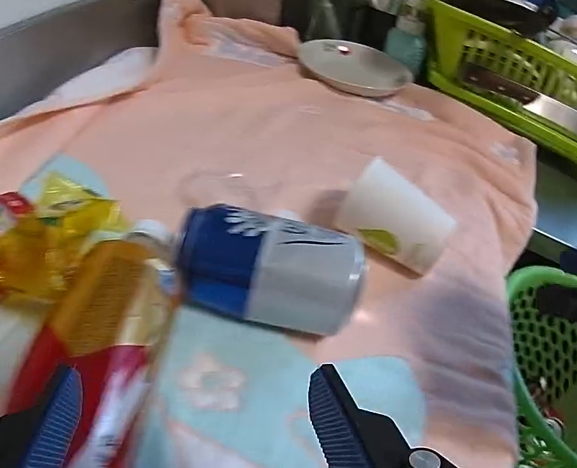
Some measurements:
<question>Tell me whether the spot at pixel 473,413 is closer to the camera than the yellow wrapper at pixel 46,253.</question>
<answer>No.</answer>
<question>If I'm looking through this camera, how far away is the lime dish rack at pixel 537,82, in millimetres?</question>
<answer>563</answer>
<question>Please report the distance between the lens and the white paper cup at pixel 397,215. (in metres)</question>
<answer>0.325</answer>
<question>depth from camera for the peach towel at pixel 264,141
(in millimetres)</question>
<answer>461</answer>
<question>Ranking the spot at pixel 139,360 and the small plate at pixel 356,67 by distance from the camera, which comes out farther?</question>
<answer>small plate at pixel 356,67</answer>
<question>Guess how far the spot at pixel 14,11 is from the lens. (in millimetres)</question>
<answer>353</answer>
